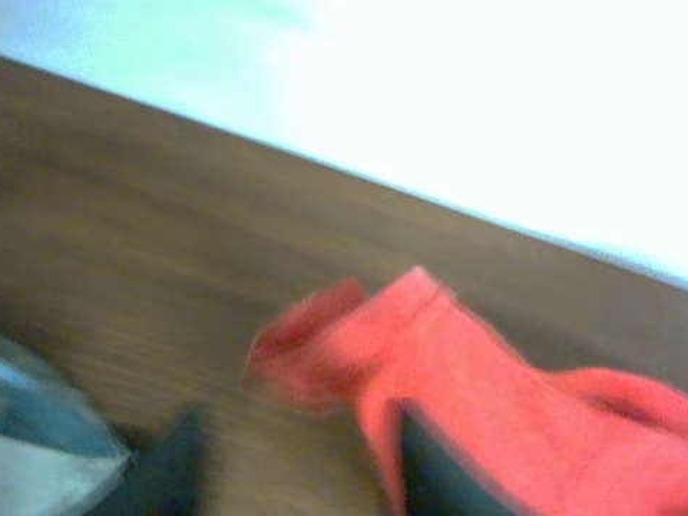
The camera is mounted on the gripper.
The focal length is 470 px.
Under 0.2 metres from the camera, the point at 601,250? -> no
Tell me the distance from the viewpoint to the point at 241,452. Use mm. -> 280 millimetres
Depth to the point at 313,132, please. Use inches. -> 16.1 inches
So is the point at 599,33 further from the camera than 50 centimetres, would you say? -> no
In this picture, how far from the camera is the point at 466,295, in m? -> 0.382 metres
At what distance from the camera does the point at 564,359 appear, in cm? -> 38.2 centimetres
